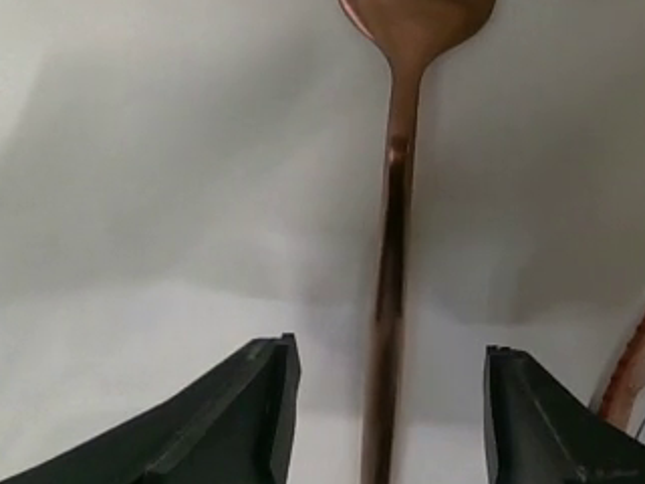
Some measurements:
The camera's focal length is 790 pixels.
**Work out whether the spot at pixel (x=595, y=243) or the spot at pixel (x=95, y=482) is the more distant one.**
the spot at pixel (x=595, y=243)

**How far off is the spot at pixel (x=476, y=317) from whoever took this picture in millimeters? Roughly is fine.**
151 mm

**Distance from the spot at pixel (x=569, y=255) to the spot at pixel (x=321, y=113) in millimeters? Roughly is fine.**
51 mm

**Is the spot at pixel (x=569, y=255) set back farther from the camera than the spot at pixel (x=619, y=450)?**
yes

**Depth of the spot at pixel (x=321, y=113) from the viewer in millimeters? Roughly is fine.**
136 mm

